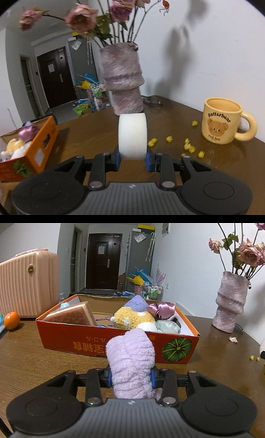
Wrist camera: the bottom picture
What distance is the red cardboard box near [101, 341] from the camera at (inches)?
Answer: Maybe 8.6in.
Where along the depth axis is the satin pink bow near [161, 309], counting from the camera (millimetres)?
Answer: About 288mm.
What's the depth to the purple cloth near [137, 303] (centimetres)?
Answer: 38.0cm, roughly.
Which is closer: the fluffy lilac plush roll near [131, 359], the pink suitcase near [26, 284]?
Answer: Pretty sure it's the fluffy lilac plush roll.
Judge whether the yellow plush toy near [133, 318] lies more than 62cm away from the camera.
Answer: Nope.
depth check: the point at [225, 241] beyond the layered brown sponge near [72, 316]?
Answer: Yep.
